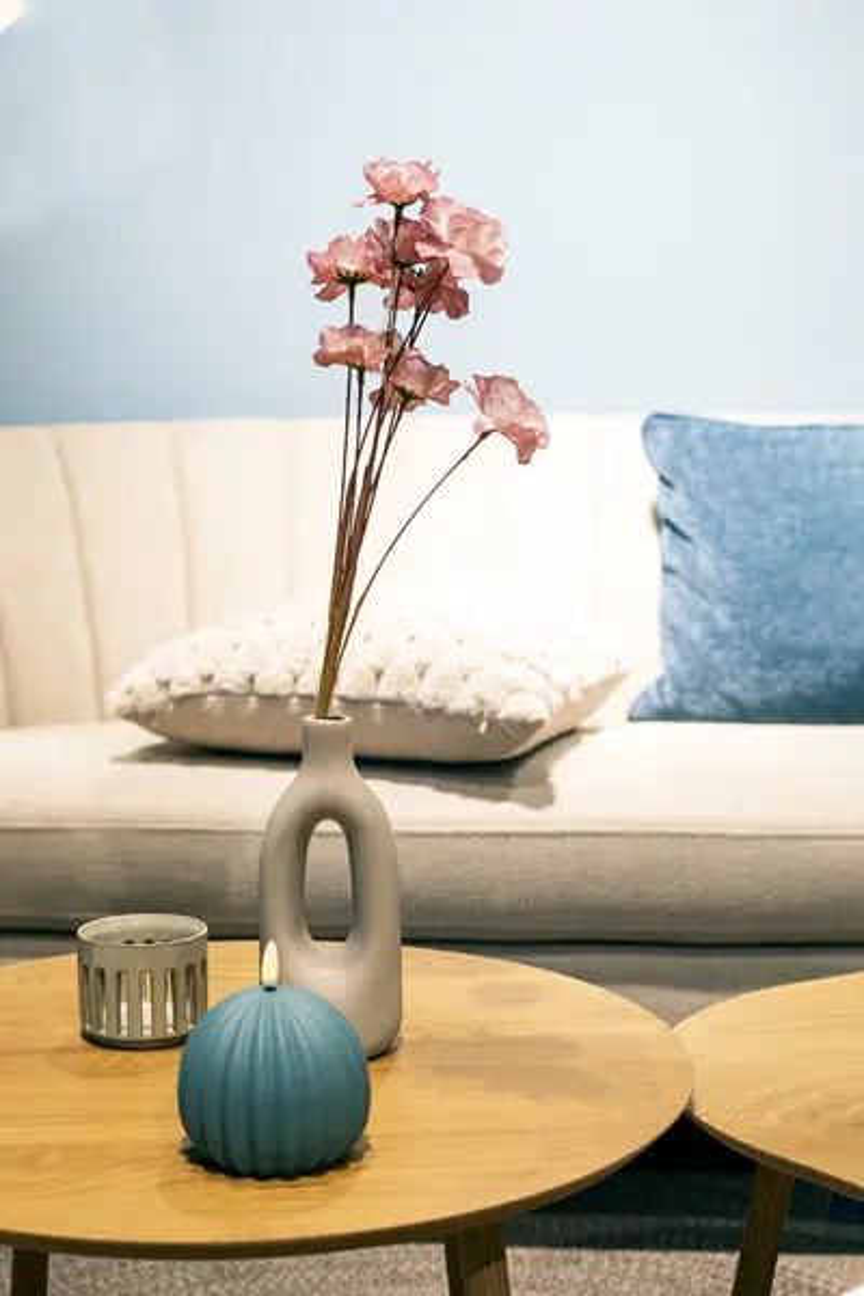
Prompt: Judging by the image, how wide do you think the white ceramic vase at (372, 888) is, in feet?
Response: 0.3 ft

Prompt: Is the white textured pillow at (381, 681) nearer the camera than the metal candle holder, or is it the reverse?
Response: the metal candle holder

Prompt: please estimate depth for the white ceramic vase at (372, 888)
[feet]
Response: 5.0 ft

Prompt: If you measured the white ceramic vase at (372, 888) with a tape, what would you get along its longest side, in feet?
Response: 0.7 ft

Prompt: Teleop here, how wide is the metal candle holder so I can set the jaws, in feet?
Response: 0.3 ft

